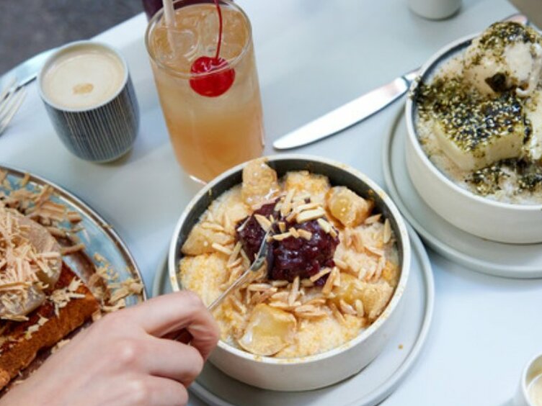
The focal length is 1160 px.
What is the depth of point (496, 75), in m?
0.776
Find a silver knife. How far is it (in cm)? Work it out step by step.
Location: (355, 109)
Edge pixels: (280, 150), (526, 18)
Size in pixels = sqrt((526 - 280)^2 + (150 - 18)^2) = 279 px
Actual size: about 20.4 cm
Distance = focal length * actual size / size in pixels = 1160 * 20.4 / 279 = 84.8 cm
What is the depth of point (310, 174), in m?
0.777
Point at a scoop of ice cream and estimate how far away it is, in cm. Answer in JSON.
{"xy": [505, 59], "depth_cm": 76.9}
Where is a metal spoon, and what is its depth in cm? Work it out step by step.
Location: (236, 283)
Edge pixels: (181, 341), (272, 224)
Size in pixels = sqrt((272 - 181)^2 + (341 - 224)^2) = 148 px
Actual size: about 9.2 cm
Distance = focal length * actual size / size in pixels = 1160 * 9.2 / 148 = 72.1 cm
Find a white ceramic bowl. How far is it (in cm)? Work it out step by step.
Location: (326, 360)
Edge pixels: (287, 155), (315, 388)
Size in pixels = sqrt((315 - 287)^2 + (388 - 155)^2) = 235 px
Actual size: about 14.5 cm
Distance = focal length * actual size / size in pixels = 1160 * 14.5 / 235 = 71.6 cm
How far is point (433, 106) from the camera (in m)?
0.789
